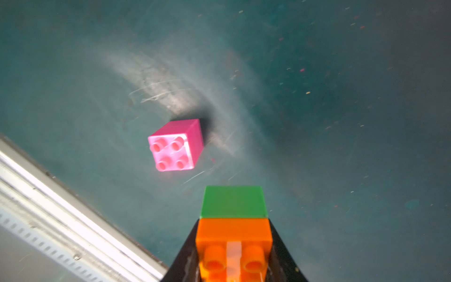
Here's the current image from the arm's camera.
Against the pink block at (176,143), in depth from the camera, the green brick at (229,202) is closer.
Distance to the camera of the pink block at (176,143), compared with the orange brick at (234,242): farther.
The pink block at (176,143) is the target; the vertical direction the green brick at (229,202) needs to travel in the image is up.
